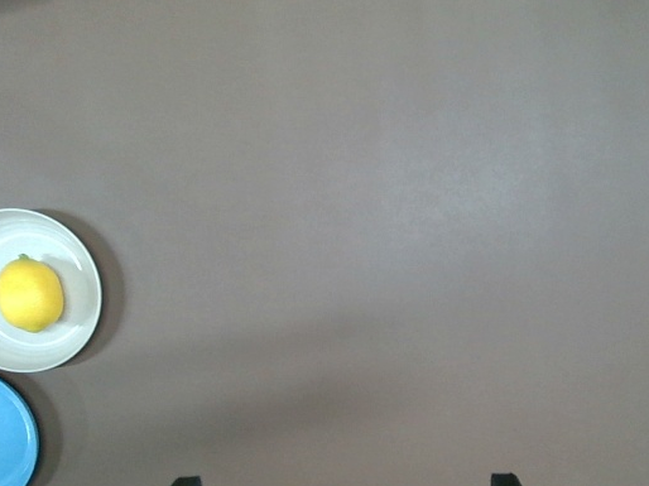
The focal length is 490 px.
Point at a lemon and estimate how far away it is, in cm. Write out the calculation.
Pixel: (30, 293)
Edges: (13, 261), (46, 328)
Apparent size = √((46 - 13)² + (328 - 261)²) = 75 px
Actual size ≈ 8.4 cm
Distance from the camera = focal length · actual size / apparent size = 490 · 8.4 / 75 = 54.9 cm
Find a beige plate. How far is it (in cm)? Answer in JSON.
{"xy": [82, 330], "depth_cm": 60.2}
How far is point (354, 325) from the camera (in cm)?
61.2
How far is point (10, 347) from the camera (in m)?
0.604
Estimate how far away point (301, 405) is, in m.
0.624
